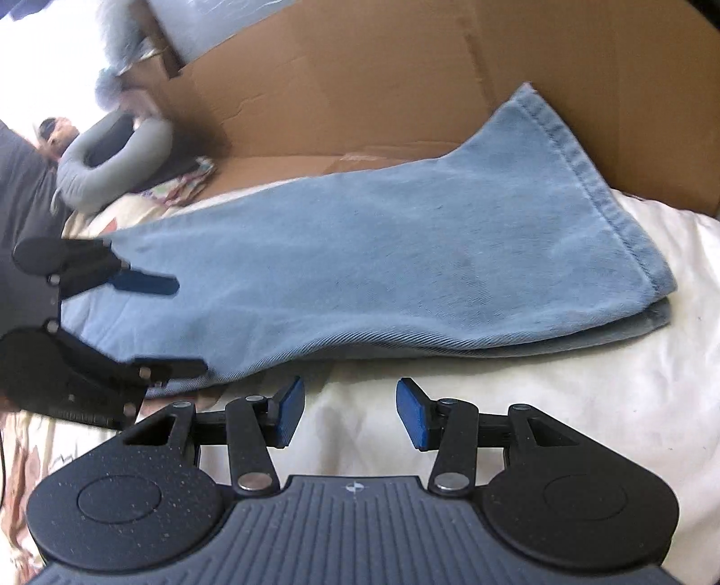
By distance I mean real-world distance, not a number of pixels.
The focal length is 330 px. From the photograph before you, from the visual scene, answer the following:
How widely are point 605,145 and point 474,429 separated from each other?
0.274 metres

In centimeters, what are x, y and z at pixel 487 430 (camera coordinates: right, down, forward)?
(3.6, 3.5, 8.6)

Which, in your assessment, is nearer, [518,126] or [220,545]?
[220,545]

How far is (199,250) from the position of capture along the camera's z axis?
0.334 metres

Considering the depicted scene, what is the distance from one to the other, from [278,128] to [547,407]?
19.95 inches

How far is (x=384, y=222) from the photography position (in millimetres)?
267

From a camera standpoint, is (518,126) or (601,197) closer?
(601,197)

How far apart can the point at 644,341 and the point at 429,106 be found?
28.3cm

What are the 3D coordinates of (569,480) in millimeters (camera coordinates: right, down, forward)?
(42, 35, 51)

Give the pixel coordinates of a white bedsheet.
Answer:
(540, 405)

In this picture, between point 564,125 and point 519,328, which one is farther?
point 564,125

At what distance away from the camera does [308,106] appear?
384 millimetres

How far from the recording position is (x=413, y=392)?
0.384 feet

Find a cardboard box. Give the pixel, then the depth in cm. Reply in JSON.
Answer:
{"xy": [360, 90], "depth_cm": 31.7}

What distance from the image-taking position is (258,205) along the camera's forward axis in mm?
345

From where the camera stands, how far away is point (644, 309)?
0.142 metres

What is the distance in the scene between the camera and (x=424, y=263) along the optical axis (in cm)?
23.0

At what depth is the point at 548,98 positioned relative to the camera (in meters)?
0.201

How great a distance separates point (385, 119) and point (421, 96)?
6.3 centimetres
